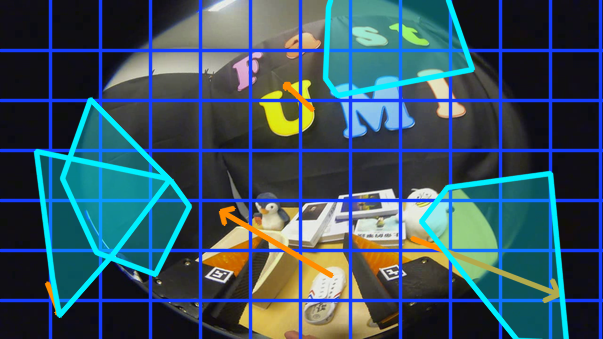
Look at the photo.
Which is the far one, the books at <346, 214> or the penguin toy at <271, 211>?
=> penguin toy
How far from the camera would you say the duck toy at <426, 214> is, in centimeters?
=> 33.6
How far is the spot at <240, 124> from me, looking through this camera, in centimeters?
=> 100.0
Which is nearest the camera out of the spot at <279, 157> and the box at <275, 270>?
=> box at <275, 270>
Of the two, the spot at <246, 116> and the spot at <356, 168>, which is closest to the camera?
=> spot at <356, 168>
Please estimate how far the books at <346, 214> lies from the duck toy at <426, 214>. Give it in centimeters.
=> 28.6
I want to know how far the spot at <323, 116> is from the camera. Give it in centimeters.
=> 75.4
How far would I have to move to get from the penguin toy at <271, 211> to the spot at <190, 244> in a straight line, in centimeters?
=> 80.2
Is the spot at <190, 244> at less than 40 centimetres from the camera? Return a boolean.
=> false
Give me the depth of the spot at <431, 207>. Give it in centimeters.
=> 33.6
